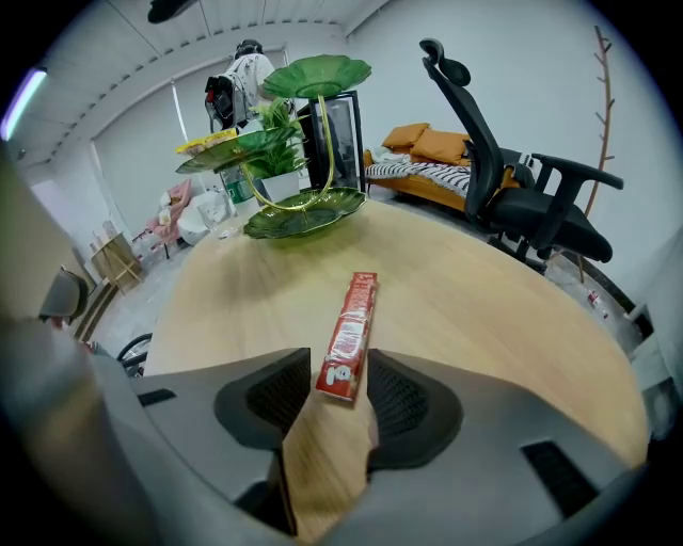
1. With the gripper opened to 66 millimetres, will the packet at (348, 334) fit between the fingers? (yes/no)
Yes
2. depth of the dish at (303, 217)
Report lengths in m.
0.336 metres
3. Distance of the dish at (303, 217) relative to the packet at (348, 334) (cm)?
28.4 centimetres
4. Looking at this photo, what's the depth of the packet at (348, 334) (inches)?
4.8 inches
